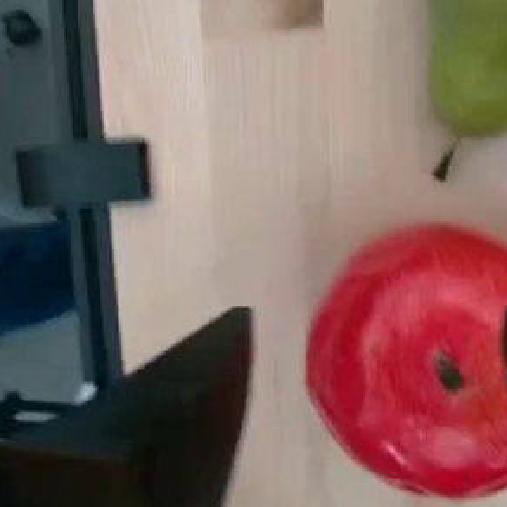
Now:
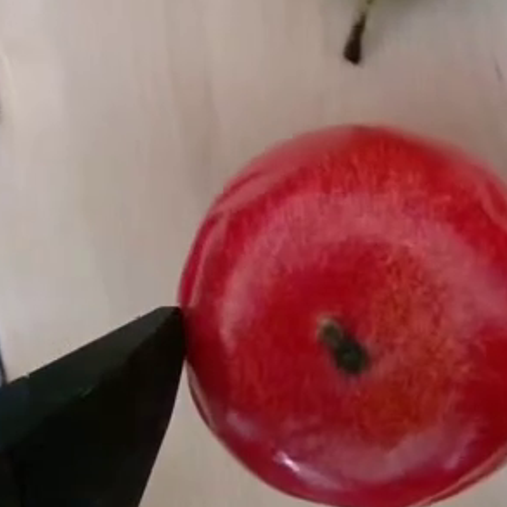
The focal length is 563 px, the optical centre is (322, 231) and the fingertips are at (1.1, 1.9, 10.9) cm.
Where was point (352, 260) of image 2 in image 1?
[459, 317]
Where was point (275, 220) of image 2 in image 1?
[407, 284]
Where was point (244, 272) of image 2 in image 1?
[384, 315]
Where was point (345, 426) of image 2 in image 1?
[443, 426]
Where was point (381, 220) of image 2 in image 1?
[479, 293]
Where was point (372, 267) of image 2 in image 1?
[472, 323]
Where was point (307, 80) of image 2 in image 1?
[402, 188]
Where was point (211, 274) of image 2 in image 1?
[356, 314]
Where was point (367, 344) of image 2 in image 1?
[464, 373]
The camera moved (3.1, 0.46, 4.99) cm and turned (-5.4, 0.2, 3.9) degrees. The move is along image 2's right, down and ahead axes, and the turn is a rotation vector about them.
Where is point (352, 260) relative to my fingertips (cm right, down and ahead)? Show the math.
Same point in image 1: (459, 317)
Lens distortion: small
Without the rotation = (459, 317) rotated by (5.4, -0.2, -3.9) degrees = (459, 254)
Parallax in x = 459 - 352 = 107 px
Pixels from centre = 459 - 322 = 137 px
Depth = (focal length × move right - pixels from centre × move ahead) / parallax = (563 × 3.1 - 137 × 4.99) / 107 = (1745.3 - 683.63) / 107 = 1061.67 / 107 = 9.9 cm
Right of the camera = (x - centre x) × depth / focal length = (352 - 322) × 9.9 / 563 = 0.5 cm
Down from the camera = (y - centre y) × depth / focal length = (260 - 231) × 9.9 / 563 = 0.5 cm
Offset = (right, down, depth) - fingertips = (0.5, 0.5, 9.9) - (1.1, 1.9, 10.9) = (-0.6, -1.4, -1.0) cm
Between the fingers? maybe
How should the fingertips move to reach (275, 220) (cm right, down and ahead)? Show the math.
Same point in image 1: (407, 284)
Lens distortion: small
Without the rotation = (407, 284) rotated by (5.4, -0.2, -3.9) degrees = (406, 225)
Parallax in x = 406 - 275 = 131 px
Pixels from centre = 406 - 322 = 84 px
Depth = (focal length × move right - pixels from centre × move ahead) / parallax = (563 × 3.1 - 84 × 4.99) / 131 = (1745.3 - 419.16) / 131 = 1326.14 / 131 = 10.1 cm
Right of the camera = (x - centre x) × depth / focal length = (275 - 322) × 10.1 / 563 = -0.8 cm
Down from the camera = (y - centre y) × depth / focal length = (220 - 231) × 10.1 / 563 = -0.2 cm
Offset = (right, down, depth) - fingertips = (-0.8, -0.2, 10.1) - (1.1, 1.9, 10.9) = (-1.9, -2.1, -0.8) cm
Between the fingers? no
